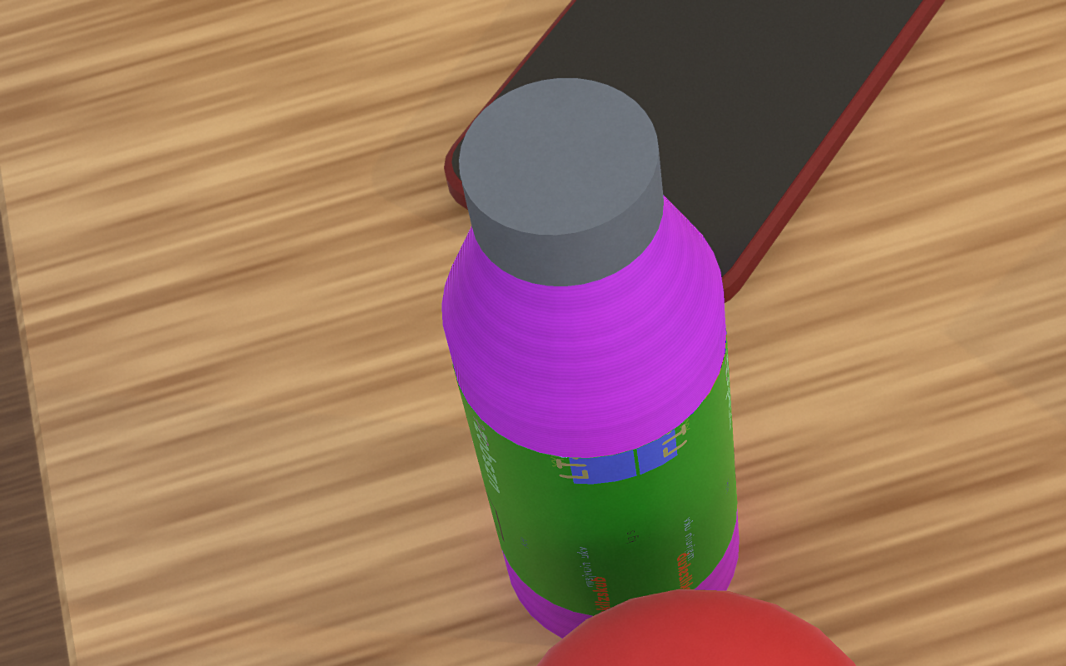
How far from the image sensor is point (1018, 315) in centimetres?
43.1

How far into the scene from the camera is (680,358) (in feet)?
1.08

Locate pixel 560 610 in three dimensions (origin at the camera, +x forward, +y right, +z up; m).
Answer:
(0.390, 0.005, -0.052)

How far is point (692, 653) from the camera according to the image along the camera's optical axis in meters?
0.33

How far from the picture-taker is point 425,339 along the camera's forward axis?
444 millimetres

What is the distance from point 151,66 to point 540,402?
0.682 feet

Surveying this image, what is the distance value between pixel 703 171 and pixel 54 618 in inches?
30.83

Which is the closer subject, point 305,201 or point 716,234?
point 716,234

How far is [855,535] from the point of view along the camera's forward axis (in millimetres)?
407

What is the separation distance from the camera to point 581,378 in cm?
32.4

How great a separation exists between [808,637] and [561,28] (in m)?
0.19

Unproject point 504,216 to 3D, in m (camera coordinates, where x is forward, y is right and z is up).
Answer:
(0.305, -0.004, 0.017)

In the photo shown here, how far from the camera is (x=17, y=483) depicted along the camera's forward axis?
1.20 meters

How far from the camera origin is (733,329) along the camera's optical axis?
43.7cm

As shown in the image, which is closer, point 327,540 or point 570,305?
point 570,305

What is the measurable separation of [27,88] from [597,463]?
22.2 cm

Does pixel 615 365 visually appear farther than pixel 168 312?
No

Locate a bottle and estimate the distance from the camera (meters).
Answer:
[590,356], 0.322 meters
